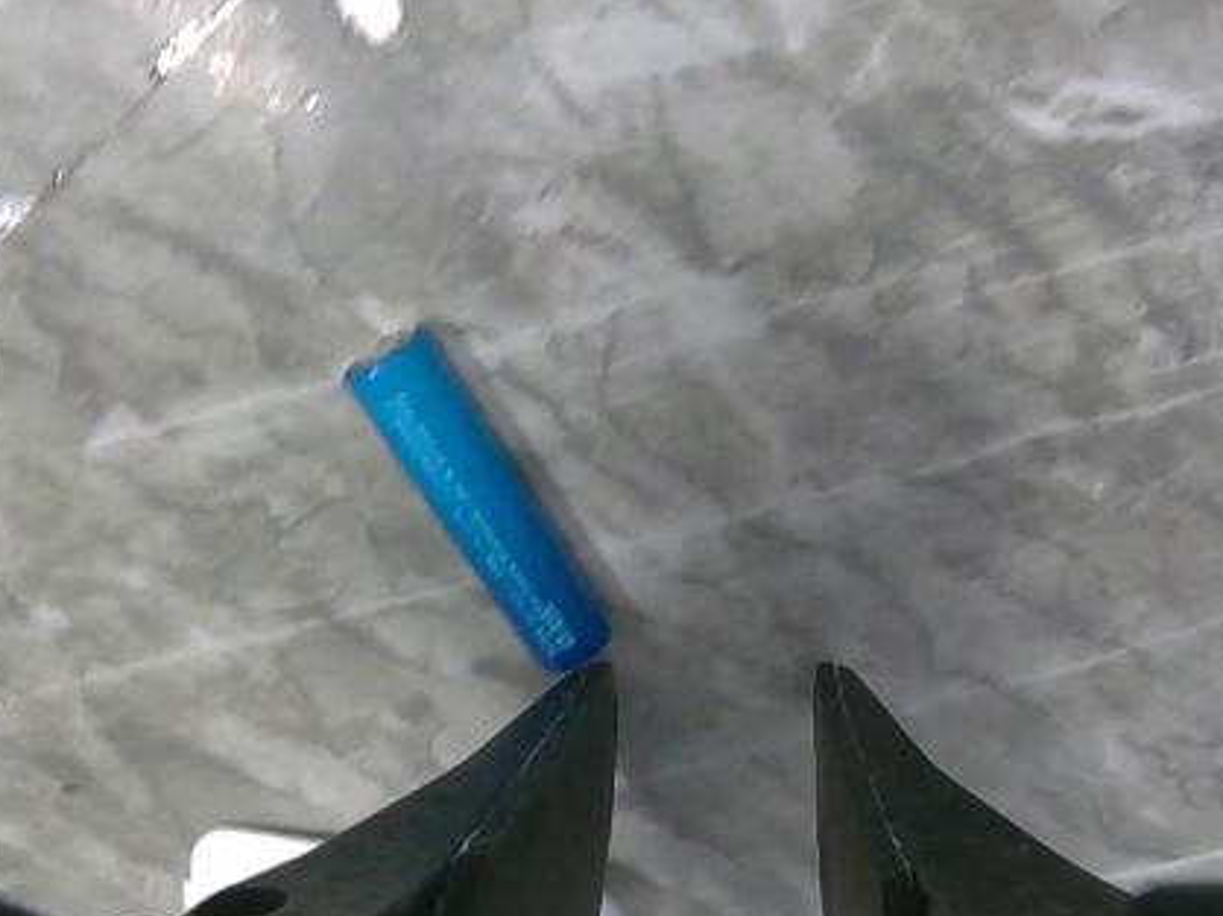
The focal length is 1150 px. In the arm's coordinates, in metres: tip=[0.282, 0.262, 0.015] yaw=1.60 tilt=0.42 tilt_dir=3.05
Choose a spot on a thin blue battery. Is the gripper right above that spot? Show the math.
Thin blue battery: at (408, 384)
Where the gripper would land: (708, 677)
Offset right in the image ~ -0.033 m
Offset up in the image ~ 0.043 m
Image right, in the arm's axes = (cos(yaw), sin(yaw)) = (cos(1.60), sin(1.60)) = (-0.029, 1.000)
Image up, in the arm's axes = (-sin(yaw), cos(yaw)) = (-1.000, -0.029)
Move = offset right * image right + offset up * image up = -0.033 * (-0.029, 1.000) + 0.043 * (-1.000, -0.029) = (-0.042, -0.034) m
New position = tip + move = (0.282, 0.262) + (-0.042, -0.034) = (0.240, 0.228) m
Distance to move = sqrt((-0.042)**2 + (-0.034)**2) = 0.054 m
Lined up (within 0.02 m)? 0.054 >= 0.02, so no
